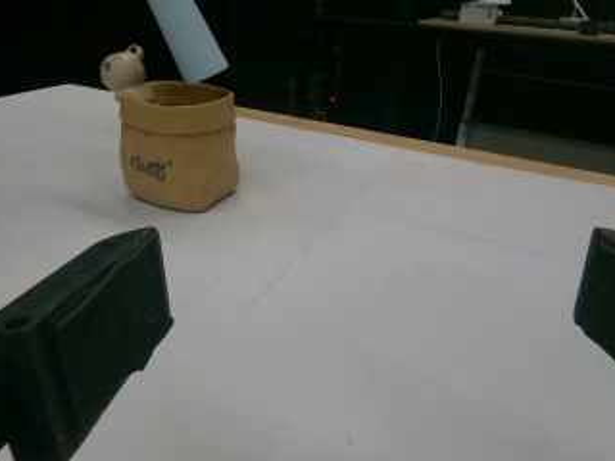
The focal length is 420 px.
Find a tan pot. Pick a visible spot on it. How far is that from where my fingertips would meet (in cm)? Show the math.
Where the fingertips would meet: at (368, 254), depth ≈ 11.2 cm
Tan pot: at (179, 158), depth ≈ 27.8 cm
Forward = object depth − fingertip depth = 27.8 − 11.2 = 16.6 cm
Right of the fingertips ≈ -11.3 cm
Down from the fingertips ≈ -5.4 cm
Straight-line distance = √(forward² + right² + down²) = √(16.6² + (-11.3)² + (-5.4)²) = 20.8 cm
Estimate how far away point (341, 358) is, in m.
0.191
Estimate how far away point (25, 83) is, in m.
1.131
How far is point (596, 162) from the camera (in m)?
1.509
